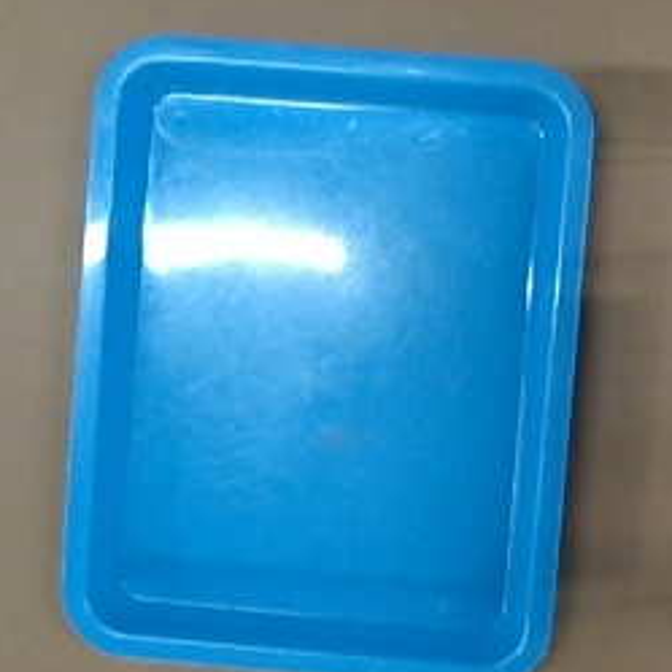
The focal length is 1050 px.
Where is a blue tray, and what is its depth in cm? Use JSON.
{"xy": [336, 257], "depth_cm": 57.7}
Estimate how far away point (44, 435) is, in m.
0.59
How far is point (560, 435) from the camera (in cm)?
56.0
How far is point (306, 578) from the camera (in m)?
0.59
